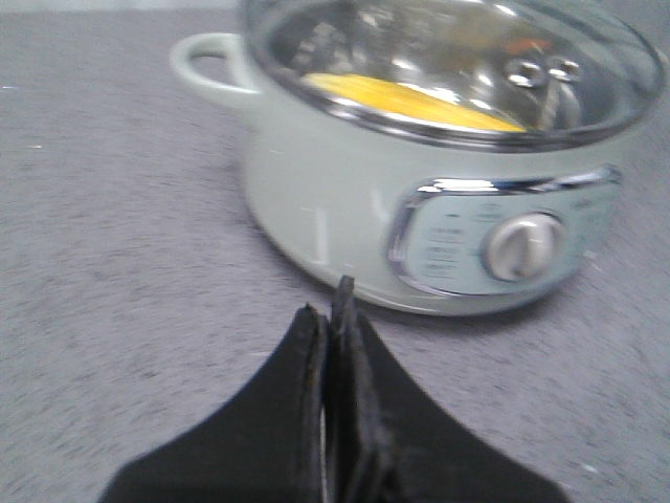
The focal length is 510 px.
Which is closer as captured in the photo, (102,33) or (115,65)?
(115,65)

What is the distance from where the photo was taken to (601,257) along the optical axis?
369 millimetres

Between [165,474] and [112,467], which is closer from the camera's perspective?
[165,474]

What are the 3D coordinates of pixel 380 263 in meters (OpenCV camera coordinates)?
(0.023, 0.018, 0.269)

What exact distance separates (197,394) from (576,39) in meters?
0.313

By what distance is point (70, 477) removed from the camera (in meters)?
0.233

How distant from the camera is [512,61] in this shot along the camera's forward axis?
0.376m

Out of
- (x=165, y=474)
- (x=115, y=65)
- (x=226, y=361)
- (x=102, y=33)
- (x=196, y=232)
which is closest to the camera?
(x=165, y=474)

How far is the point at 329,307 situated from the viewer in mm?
319

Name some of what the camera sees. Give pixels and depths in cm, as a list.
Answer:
- lid (450, 52): 40.1 cm
- corn (414, 100): 32.6 cm

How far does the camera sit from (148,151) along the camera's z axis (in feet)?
1.382

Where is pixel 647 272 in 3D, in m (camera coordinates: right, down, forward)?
(0.217, 0.031, 0.361)

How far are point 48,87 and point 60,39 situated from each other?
0.354ft

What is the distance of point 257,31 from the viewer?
0.287m

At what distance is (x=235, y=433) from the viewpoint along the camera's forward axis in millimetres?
67

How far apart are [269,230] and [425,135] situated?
12.9cm

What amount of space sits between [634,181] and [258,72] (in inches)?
13.67

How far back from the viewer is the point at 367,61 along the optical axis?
0.394m
